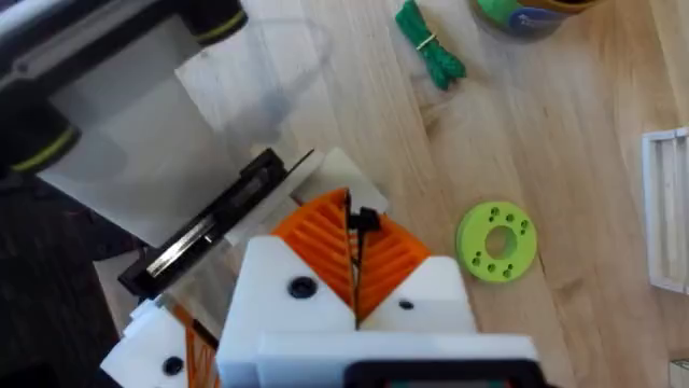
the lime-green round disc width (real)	91 mm
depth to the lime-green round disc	423 mm
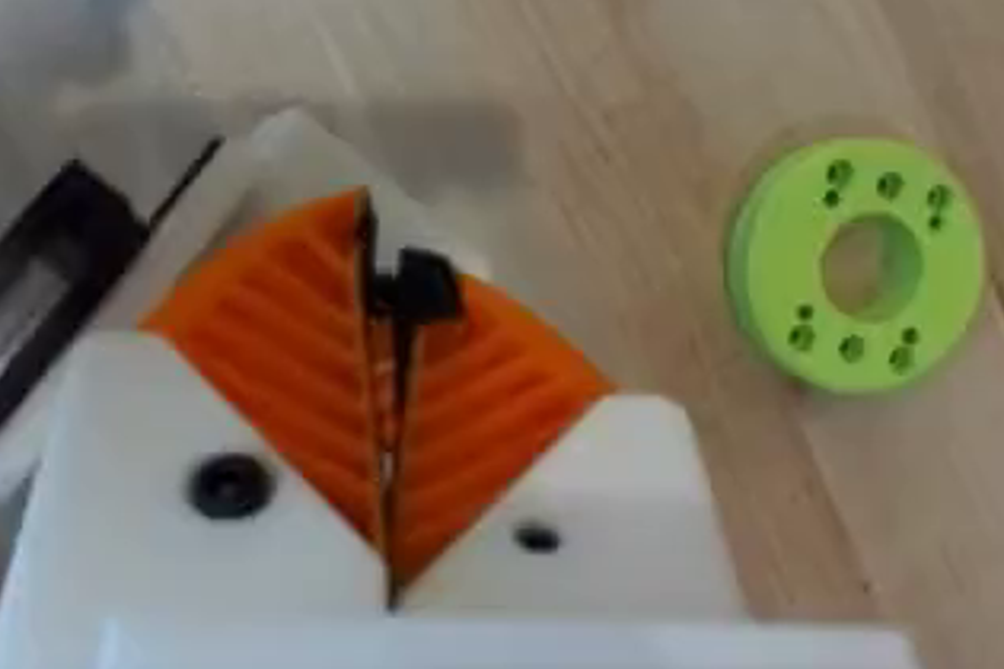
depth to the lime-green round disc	396 mm
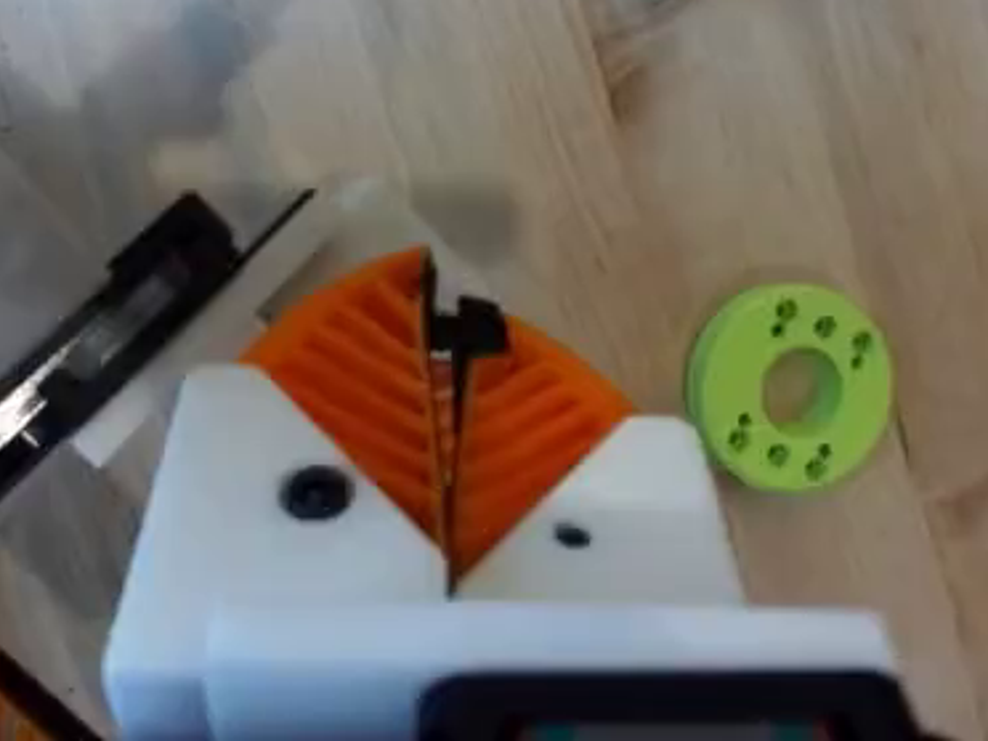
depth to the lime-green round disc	409 mm
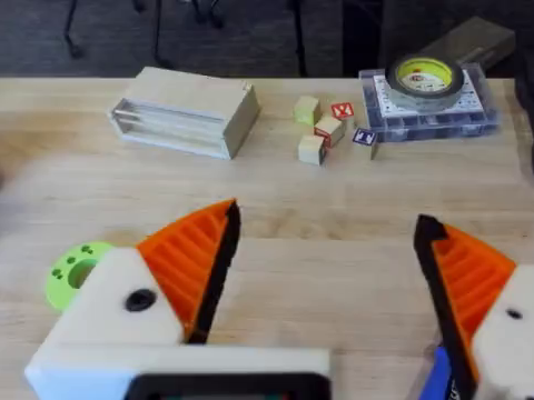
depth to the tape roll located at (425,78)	623 mm
